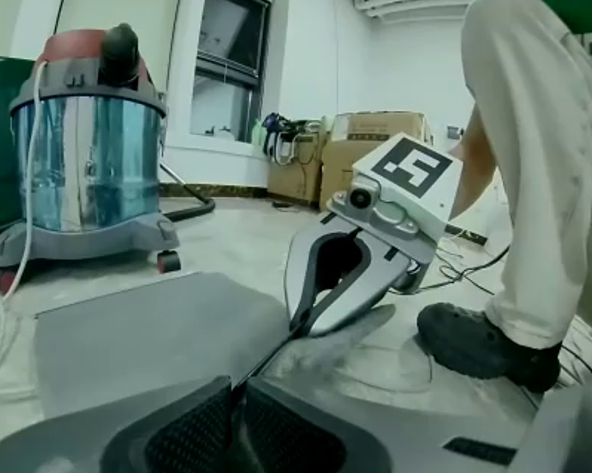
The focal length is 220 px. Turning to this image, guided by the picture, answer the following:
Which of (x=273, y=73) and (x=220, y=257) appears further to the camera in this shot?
(x=273, y=73)

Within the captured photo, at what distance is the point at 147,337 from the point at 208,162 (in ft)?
4.980

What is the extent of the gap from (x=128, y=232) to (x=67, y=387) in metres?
0.277

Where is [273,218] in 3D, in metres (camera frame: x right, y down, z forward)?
(-0.106, -0.088, 1.097)

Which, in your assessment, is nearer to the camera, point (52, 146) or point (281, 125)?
point (52, 146)

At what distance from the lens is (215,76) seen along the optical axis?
66.10 inches

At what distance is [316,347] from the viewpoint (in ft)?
0.466

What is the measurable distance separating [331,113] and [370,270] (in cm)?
253.4

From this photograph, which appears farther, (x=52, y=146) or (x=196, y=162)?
(x=196, y=162)

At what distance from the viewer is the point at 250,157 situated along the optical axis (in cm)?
175.8

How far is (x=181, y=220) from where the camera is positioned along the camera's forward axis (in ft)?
2.625

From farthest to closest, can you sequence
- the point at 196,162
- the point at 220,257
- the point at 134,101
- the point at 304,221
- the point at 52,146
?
the point at 196,162 → the point at 304,221 → the point at 220,257 → the point at 134,101 → the point at 52,146

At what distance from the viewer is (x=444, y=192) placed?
0.564 ft

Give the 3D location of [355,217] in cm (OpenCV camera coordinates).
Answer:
(5.3, -1.8, 20.6)

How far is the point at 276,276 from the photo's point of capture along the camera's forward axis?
0.457m

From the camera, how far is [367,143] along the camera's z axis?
1282 millimetres

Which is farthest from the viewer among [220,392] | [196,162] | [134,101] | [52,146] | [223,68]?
[223,68]

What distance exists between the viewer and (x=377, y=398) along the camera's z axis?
216mm

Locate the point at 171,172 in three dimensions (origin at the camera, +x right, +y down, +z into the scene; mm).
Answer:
(-710, -399, 1175)

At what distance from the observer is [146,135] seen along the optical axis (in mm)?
338

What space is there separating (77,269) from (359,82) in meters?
3.183

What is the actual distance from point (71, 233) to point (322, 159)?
1.465 meters

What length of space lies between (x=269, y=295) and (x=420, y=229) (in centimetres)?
26.0
